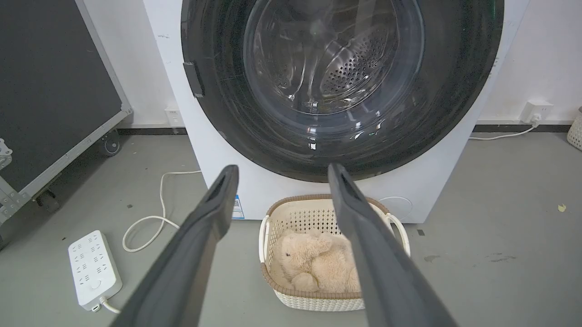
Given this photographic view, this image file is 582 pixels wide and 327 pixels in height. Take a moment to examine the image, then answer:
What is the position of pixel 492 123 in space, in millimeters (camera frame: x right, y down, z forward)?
(919, -182, 978)

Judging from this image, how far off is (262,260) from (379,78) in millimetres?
428

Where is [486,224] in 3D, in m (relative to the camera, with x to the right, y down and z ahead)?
(0.593, 0.188, 0.660)

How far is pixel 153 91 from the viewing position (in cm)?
102.2

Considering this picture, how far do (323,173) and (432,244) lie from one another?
0.420 m

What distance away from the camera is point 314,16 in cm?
36.7

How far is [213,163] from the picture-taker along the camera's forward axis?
54.3cm

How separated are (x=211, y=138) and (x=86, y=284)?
515 millimetres

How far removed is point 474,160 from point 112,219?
139.1 cm

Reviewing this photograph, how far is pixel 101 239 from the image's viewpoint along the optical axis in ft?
2.158

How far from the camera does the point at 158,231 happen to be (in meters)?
0.700

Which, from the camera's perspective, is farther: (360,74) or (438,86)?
(360,74)

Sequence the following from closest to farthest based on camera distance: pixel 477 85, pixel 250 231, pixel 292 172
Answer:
1. pixel 477 85
2. pixel 292 172
3. pixel 250 231

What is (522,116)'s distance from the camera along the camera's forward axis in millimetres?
961

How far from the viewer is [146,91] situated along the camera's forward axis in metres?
1.023

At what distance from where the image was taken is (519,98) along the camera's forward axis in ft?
2.993

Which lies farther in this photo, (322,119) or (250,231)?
(250,231)

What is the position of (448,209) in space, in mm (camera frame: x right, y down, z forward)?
(510, 150, 714)

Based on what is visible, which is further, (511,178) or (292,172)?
(511,178)

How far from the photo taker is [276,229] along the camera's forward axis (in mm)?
567

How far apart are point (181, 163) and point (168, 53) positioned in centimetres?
67.7

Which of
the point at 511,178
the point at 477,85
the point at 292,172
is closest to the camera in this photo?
the point at 477,85

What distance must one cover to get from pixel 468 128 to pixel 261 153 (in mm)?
426
